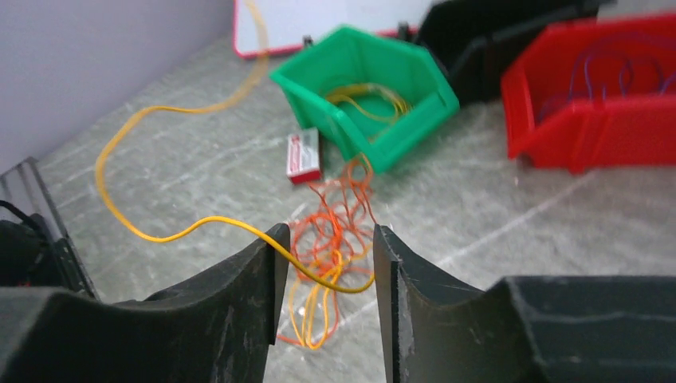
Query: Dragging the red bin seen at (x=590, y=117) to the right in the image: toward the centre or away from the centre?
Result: Away from the centre.
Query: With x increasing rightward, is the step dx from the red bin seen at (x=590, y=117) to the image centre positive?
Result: No.
